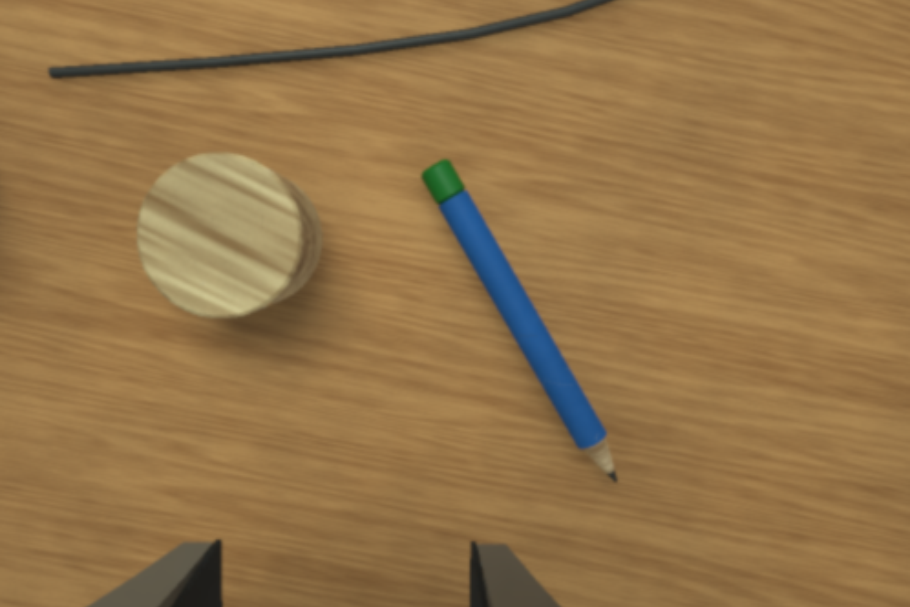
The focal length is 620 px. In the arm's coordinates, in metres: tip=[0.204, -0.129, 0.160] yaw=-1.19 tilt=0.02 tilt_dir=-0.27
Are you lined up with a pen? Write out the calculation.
Pen: pixel (518, 311)
Going straight down, the gripper lands at: (380, 400)
Offset right in the image ≈ 0.041 m
Offset up in the image ≈ 0.029 m
Image right, in the arm's axes = (cos(yaw), sin(yaw)) = (cos(-1.19), sin(-1.19)) = (0.372, -0.928)
Image up, in the arm's axes = (-sin(yaw), cos(yaw)) = (0.928, 0.372)
Move = offset right × image right + offset up × image up = 0.041 × (0.372, -0.928) + 0.029 × (0.928, 0.372) = (0.042, -0.027) m
Target = tip + move = (0.204, -0.129) + (0.042, -0.027) = (0.246, -0.156) m
Distance to move = √(0.042² + (-0.027)²) = 0.050 m
Lined up (within 0.02 m)? 0.050 ≥ 0.02, so no
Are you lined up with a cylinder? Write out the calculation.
Cylinder: pixel (227, 234)
Going straight down, the gripper lands at: (380, 400)
Offset right in the image ≈ -0.037 m
Offset up in the image ≈ 0.050 m
Image right, in the arm's axes = (cos(yaw), sin(yaw)) = (cos(-1.19), sin(-1.19)) = (0.372, -0.928)
Image up, in the arm's axes = (-sin(yaw), cos(yaw)) = (0.928, 0.372)
Move = offset right × image right + offset up × image up = -0.037 × (0.372, -0.928) + 0.050 × (0.928, 0.372) = (0.033, 0.053) m
Target = tip + move = (0.204, -0.129) + (0.033, 0.053) = (0.237, -0.076) m
Distance to move = √(0.033² + 0.053²) = 0.062 m
Lined up (within 0.02 m)? 0.062 ≥ 0.02, so no
